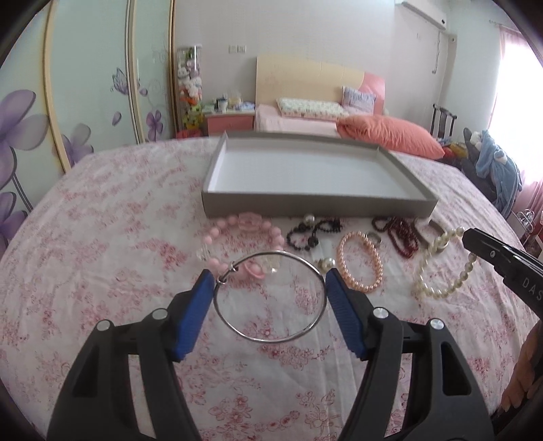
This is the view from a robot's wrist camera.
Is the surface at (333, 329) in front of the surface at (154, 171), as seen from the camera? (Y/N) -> Y
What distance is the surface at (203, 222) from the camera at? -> 22.4 cm
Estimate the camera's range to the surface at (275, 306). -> 15.7 cm
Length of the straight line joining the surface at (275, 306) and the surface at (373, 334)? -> 10.6 cm
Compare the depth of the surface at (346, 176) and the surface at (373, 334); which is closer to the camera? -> The surface at (373, 334)
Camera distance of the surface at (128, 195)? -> 25.5 cm
